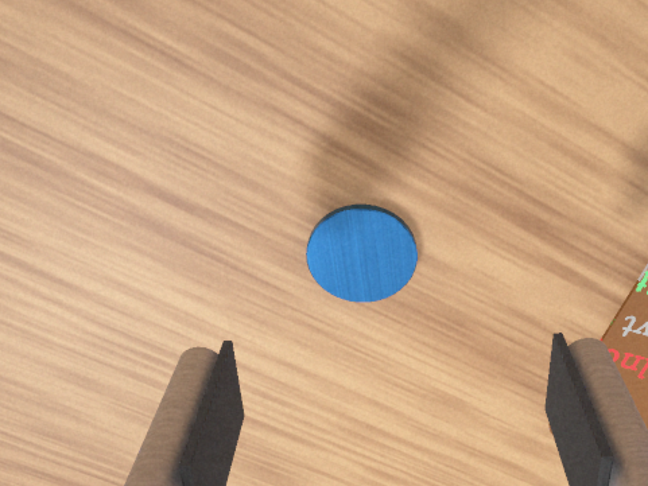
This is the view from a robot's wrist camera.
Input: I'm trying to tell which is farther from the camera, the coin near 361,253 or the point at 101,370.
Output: the point at 101,370
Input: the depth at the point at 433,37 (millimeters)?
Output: 93 millimeters
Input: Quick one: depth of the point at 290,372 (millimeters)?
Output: 128 millimeters
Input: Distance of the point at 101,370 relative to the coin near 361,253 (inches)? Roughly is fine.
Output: 2 inches
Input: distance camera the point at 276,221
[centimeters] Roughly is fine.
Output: 11 centimeters
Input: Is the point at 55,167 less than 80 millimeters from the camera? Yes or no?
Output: no
